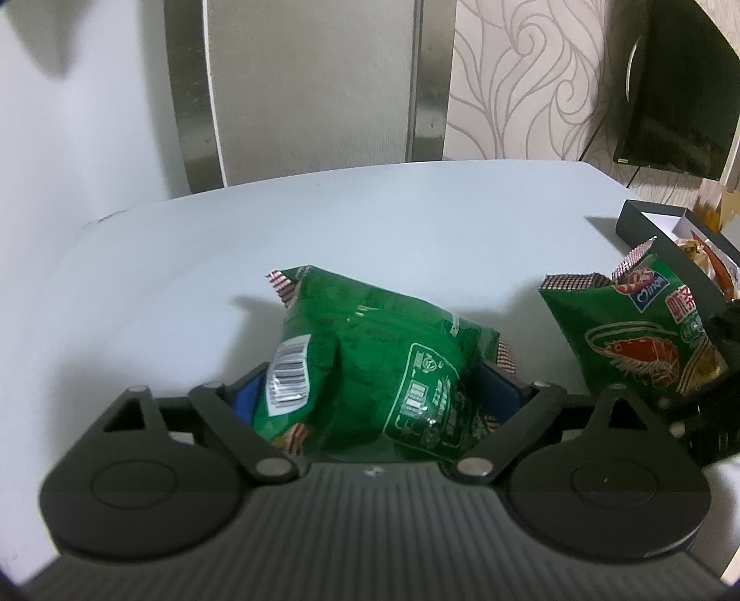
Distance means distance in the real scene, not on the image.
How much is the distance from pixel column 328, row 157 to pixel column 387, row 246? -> Around 249 millimetres.
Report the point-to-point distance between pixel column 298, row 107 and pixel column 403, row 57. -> About 154 millimetres, straight-line.
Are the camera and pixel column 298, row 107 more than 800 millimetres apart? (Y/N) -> N
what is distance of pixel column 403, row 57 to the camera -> The depth is 378 millimetres.
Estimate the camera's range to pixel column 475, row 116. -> 517 millimetres.
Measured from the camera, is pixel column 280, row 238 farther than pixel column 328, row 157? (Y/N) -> N
